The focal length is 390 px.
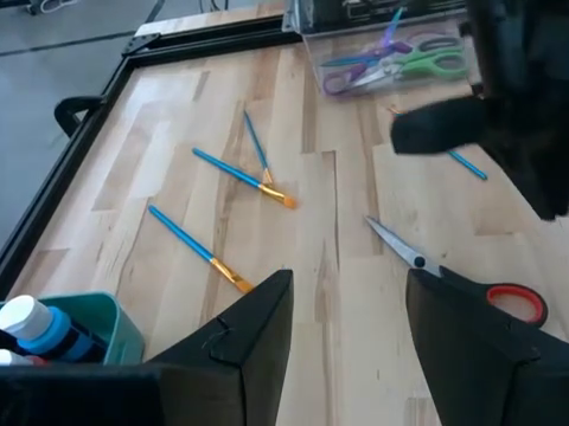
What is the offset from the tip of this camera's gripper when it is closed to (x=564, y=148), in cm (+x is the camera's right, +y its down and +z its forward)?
(16.3, -6.2, 12.6)

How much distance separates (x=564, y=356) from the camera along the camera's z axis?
0.057 metres

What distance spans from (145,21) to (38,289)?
327.9cm

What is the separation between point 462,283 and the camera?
1.066 feet

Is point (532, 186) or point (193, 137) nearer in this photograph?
point (532, 186)

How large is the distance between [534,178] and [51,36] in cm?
402.5

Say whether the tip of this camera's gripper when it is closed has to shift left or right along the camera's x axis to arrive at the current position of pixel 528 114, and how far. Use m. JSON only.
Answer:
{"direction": "right", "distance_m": 0.129}

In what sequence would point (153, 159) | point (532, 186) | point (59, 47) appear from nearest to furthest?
1. point (532, 186)
2. point (153, 159)
3. point (59, 47)

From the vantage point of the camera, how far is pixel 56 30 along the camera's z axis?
3.427 metres

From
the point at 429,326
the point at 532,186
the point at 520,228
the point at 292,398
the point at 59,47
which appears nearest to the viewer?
the point at 429,326

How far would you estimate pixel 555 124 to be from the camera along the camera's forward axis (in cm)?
22.6

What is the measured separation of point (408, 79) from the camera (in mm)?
508

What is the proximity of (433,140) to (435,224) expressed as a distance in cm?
18.2

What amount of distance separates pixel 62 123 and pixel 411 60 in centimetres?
53.2

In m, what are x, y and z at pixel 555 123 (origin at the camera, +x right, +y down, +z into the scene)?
(0.169, -0.056, 0.226)

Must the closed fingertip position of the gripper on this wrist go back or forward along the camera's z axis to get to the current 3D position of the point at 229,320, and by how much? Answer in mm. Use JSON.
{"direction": "back", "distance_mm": 34}

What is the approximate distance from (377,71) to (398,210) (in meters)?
0.215

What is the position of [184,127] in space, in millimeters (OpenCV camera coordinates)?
(-143, -124, 569)

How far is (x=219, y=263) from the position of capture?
0.394 m

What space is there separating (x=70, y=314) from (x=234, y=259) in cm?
15.0

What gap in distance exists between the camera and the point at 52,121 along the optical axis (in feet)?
8.117

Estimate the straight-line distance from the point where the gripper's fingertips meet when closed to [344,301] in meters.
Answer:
0.244

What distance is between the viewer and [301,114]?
528 millimetres

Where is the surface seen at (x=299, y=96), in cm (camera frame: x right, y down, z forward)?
(2.2, -16.9, 55.6)

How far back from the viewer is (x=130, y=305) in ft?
1.284

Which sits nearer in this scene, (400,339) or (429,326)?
(429,326)

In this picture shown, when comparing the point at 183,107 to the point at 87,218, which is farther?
the point at 183,107
